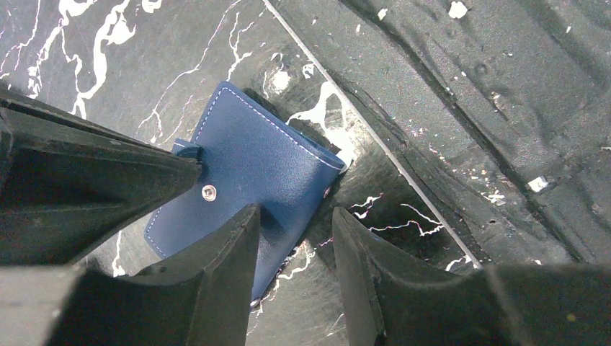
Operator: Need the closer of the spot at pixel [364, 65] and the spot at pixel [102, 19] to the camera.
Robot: the spot at pixel [364, 65]
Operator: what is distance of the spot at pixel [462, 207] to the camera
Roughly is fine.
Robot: ~14 cm
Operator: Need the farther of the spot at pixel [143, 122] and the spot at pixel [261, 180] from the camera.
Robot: the spot at pixel [143, 122]
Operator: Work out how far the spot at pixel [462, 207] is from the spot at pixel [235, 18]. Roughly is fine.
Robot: ~15 cm
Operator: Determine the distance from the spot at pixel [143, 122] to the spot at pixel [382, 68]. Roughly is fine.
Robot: ~14 cm
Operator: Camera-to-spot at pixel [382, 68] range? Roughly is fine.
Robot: ~15 cm
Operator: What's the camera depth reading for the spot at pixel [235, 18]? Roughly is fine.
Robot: ~16 cm
